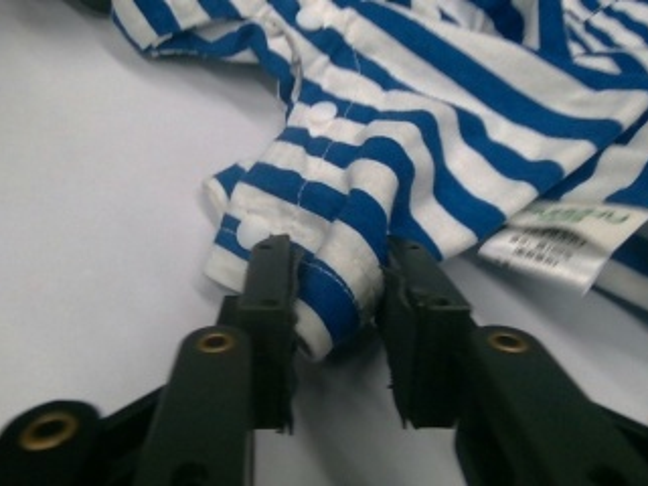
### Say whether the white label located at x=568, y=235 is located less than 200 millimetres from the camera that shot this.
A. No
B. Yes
B

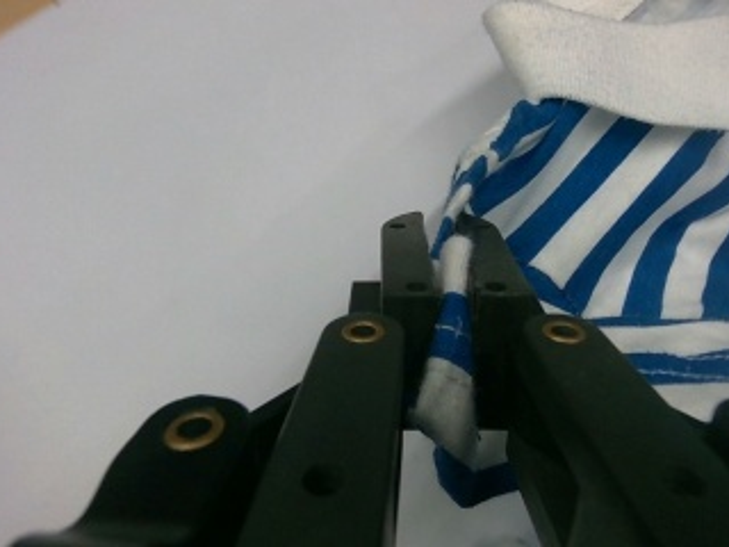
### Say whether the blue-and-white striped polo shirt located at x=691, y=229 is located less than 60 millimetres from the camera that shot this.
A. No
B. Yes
A

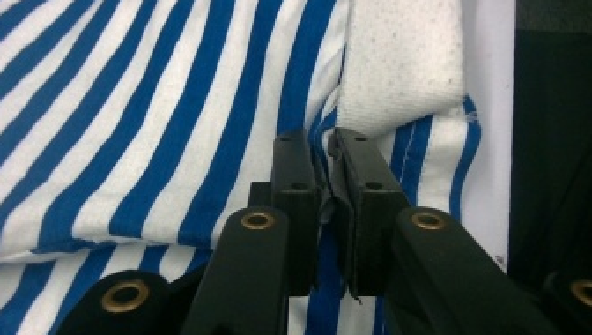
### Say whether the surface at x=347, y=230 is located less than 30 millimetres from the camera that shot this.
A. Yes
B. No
B

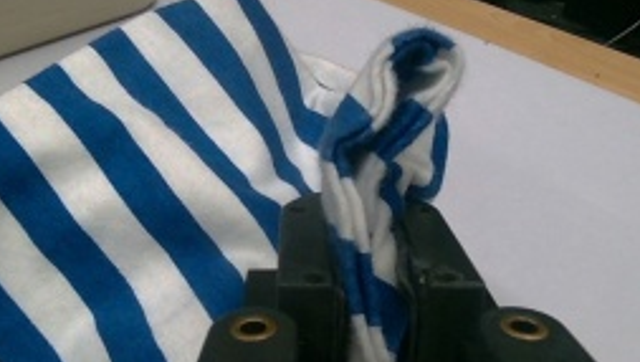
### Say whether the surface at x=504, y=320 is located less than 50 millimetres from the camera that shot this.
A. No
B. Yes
A

